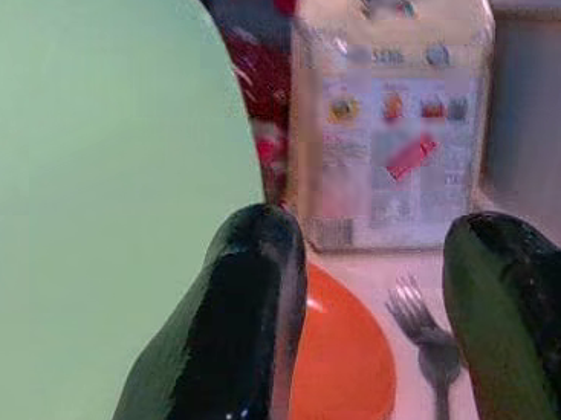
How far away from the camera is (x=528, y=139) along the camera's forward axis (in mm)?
457

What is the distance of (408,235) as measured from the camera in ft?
1.645

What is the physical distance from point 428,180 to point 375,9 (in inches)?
6.01

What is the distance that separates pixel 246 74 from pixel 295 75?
0.068 metres

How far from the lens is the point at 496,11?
0.470 meters

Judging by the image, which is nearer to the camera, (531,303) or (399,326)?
(531,303)

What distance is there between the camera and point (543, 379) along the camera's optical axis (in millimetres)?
62

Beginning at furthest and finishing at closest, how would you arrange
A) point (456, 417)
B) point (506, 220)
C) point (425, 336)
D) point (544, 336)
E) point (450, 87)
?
point (450, 87)
point (425, 336)
point (456, 417)
point (506, 220)
point (544, 336)

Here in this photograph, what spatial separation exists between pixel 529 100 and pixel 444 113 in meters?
0.064

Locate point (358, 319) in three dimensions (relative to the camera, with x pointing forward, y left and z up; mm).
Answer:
(370, -47, -66)

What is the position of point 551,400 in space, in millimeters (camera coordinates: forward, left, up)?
(60, -27, -19)

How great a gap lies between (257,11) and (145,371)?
59.4 centimetres

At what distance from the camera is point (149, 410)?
6.1 cm

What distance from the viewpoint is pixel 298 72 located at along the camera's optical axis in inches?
19.48

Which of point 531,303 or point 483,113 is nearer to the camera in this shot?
point 531,303

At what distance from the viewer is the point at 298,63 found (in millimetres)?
493

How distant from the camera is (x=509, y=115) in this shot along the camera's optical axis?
0.489 meters
